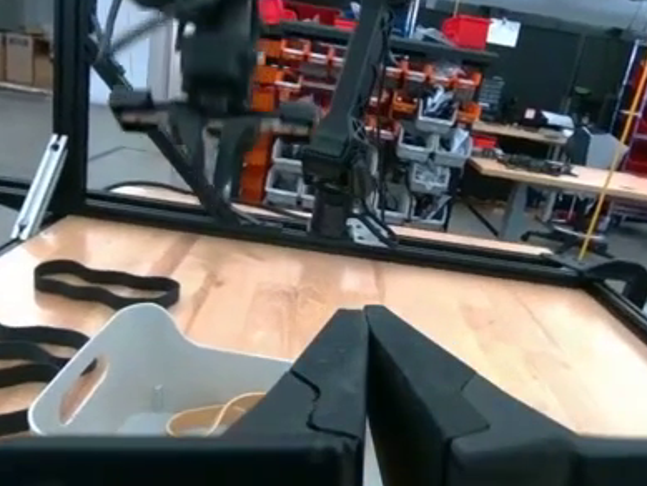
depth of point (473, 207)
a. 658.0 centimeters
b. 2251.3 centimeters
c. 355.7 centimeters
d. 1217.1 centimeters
c.
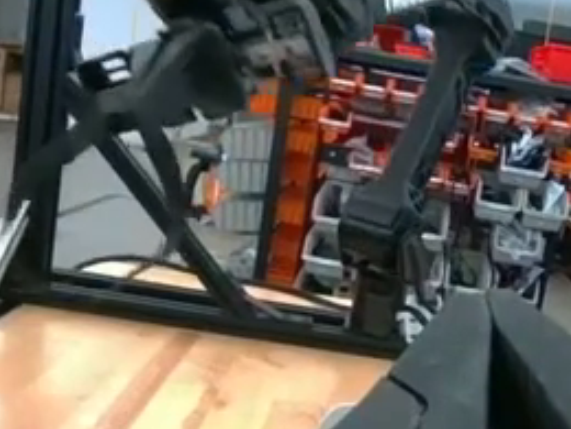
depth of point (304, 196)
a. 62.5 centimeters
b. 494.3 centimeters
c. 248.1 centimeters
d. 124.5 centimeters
c.
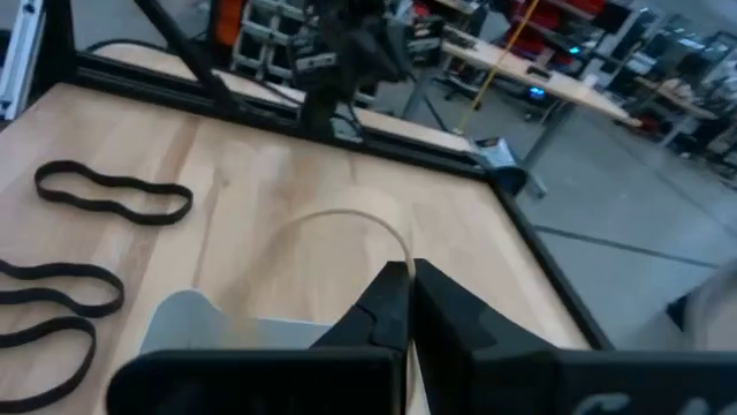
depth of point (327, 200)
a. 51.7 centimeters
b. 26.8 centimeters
a.
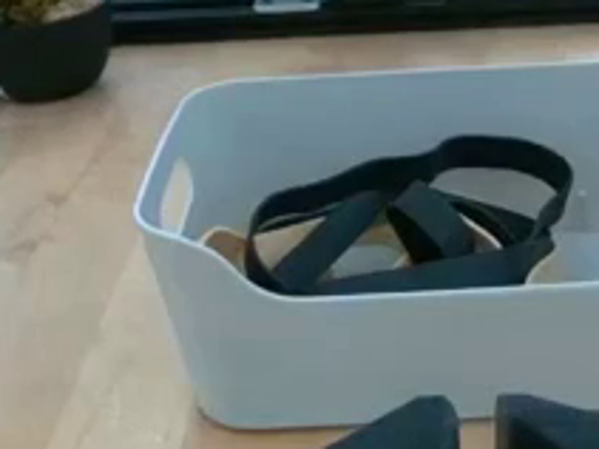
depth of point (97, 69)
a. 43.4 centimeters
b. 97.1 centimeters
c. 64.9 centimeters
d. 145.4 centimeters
c.
